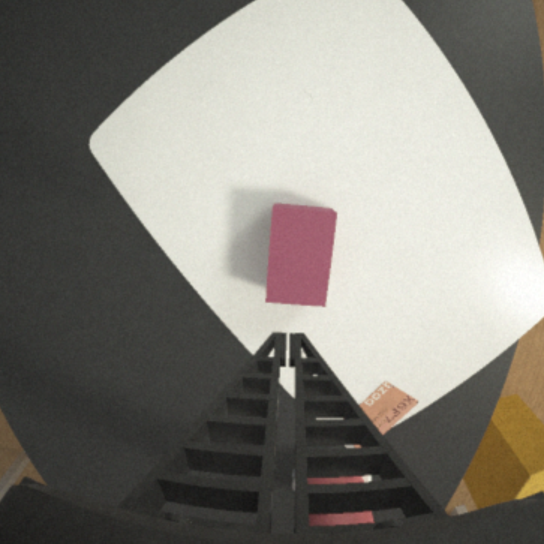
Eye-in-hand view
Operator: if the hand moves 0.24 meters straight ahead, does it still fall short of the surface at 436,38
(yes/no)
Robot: no
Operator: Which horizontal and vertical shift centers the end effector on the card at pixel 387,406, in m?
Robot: right by 0.098 meters, down by 0.154 meters
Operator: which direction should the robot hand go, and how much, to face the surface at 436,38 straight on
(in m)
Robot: right by 0.119 meters, up by 0.186 meters
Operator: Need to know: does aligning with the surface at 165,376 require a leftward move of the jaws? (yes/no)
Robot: yes
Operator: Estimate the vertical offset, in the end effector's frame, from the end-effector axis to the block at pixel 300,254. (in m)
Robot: up by 0.012 meters
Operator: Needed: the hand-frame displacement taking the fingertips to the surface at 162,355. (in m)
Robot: left by 0.118 meters, down by 0.093 meters, forward by 0.117 meters
